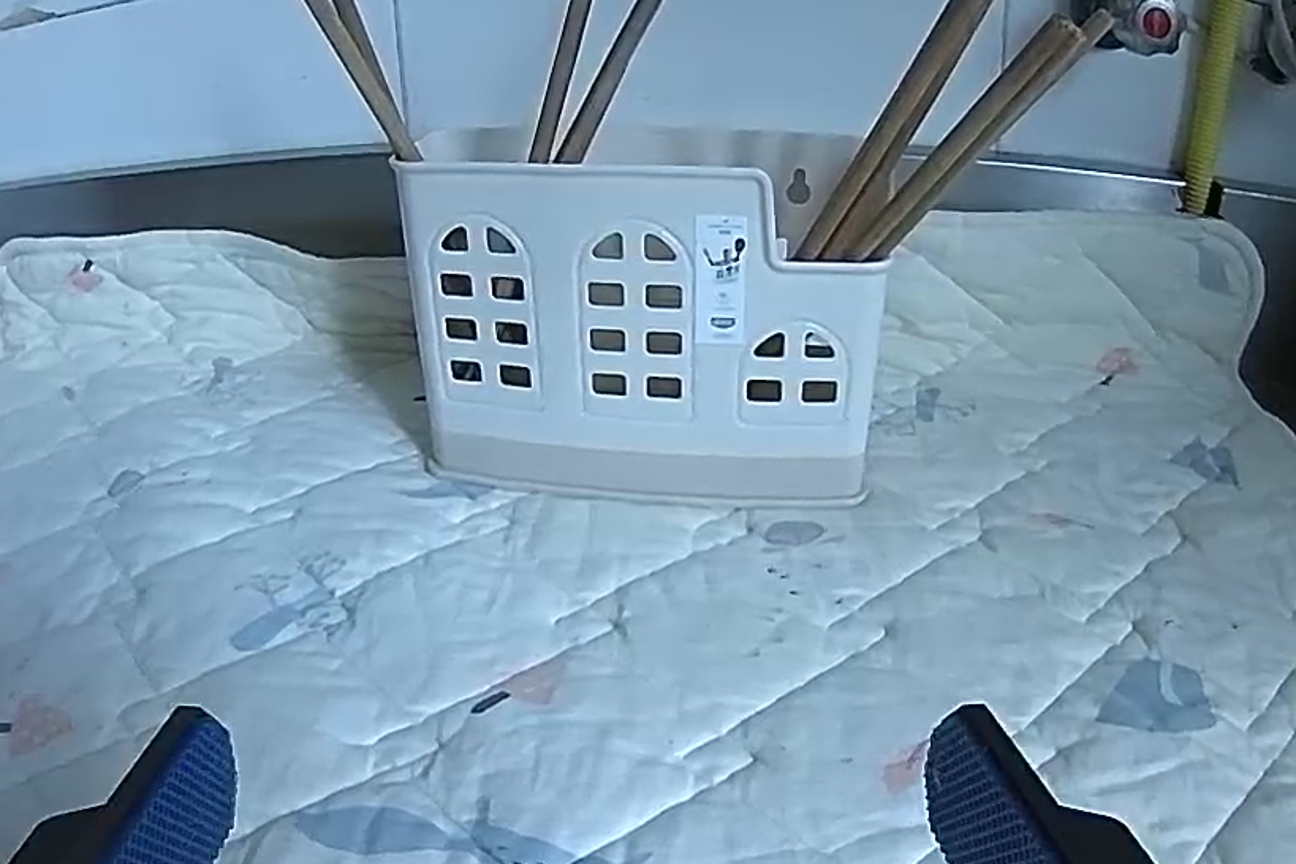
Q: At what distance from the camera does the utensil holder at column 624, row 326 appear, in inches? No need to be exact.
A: Roughly 15in.
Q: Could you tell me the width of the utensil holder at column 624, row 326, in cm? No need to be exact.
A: Maybe 19cm.
